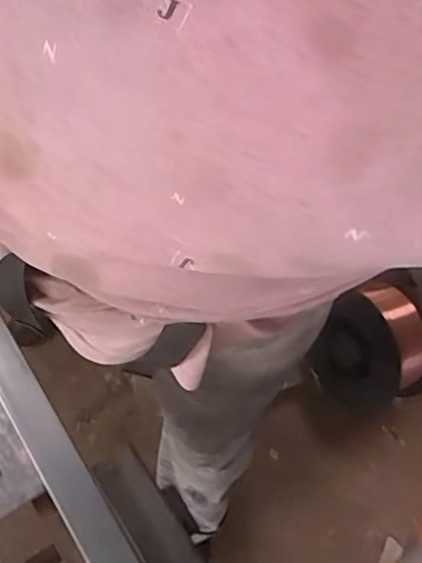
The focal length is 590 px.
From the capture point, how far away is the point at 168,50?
23.2 cm

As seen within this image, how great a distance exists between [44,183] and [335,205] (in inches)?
6.24

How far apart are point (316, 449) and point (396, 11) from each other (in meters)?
1.273

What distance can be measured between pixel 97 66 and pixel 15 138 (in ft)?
0.288

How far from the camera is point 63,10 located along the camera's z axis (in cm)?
23.3

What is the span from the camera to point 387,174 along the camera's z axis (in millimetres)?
249

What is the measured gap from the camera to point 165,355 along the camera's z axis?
0.499m

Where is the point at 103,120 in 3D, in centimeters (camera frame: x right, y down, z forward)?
(-5.1, -7.5, 27.0)

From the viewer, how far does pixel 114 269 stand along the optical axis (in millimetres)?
349

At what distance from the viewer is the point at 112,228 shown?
32.6 centimetres

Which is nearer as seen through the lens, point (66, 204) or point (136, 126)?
point (136, 126)

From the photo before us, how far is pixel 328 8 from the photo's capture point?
20.5 cm

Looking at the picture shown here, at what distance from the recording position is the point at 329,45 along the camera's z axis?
21.3cm

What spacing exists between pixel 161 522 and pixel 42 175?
0.391m

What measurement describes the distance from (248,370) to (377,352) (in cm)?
55.8

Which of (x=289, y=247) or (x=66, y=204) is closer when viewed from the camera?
(x=289, y=247)

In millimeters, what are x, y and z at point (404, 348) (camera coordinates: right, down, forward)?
(321, 117, 1123)

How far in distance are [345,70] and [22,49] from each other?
0.455ft

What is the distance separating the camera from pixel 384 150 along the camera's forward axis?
240 millimetres

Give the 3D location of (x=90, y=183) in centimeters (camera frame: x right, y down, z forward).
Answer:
(-6.6, -5.2, 31.1)
